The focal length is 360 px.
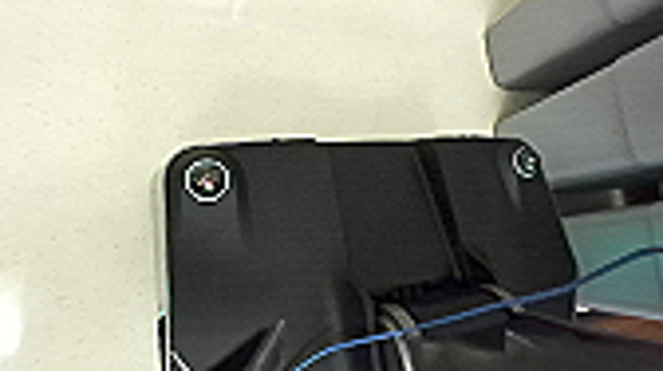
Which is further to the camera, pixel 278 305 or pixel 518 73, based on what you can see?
pixel 518 73

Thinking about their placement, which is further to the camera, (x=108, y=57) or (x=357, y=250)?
(x=108, y=57)

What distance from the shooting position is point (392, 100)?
0.941 m

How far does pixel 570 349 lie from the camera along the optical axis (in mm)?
257

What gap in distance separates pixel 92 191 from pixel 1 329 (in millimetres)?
258

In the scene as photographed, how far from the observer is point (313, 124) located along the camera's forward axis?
33.23 inches

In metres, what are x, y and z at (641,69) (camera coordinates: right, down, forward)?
(0.579, -0.218, 0.669)

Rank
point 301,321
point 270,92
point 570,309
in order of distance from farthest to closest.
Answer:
point 270,92 → point 570,309 → point 301,321

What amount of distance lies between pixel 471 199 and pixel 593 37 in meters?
0.581

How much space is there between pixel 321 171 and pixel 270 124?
1.122ft

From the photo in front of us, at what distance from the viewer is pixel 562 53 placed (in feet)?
2.918

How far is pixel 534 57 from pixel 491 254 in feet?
2.123

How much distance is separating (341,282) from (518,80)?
0.852m

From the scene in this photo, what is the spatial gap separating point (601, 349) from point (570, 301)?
1.361ft

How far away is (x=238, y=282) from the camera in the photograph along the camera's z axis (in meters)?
0.437

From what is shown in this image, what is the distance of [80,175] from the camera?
661mm

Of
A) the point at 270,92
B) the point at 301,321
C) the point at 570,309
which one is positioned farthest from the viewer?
the point at 270,92

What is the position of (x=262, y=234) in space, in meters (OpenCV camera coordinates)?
(-0.089, 0.064, 0.460)

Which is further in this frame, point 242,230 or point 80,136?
point 80,136

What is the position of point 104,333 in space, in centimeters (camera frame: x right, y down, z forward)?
(-39.6, 25.9, 62.5)

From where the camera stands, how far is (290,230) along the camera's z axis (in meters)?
0.470

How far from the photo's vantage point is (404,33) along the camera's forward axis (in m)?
0.994

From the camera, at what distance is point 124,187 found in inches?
26.70
